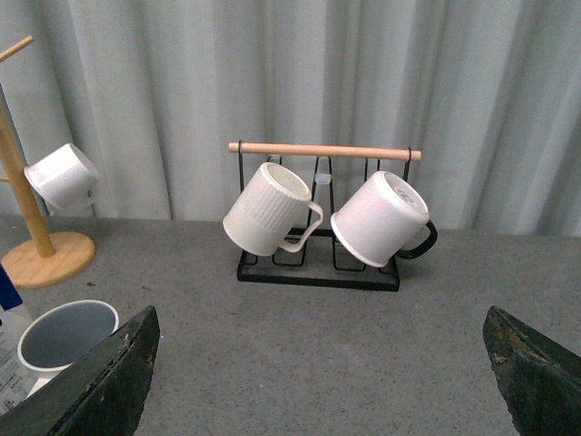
Of point (x=523, y=268) and point (x=425, y=338), nearest the camera position is point (x=425, y=338).
The distance from the camera to point (x=161, y=154) is 65.7 centimetres.
In the real scene, point (x=359, y=310) and point (x=523, y=268) are separated by 27.8 centimetres, point to point.
Straight-line distance, point (x=161, y=154) to point (x=81, y=315): 34.9 centimetres.
Looking through the camera, point (x=263, y=65) is about 59.0 centimetres away.
The distance between the camera and point (x=359, y=310) comes out to 50.9 centimetres.
Measured from the camera, point (x=81, y=315) is 37.1 centimetres away.
As far as I can tell, point (x=248, y=316) is 49.6 centimetres from the camera.
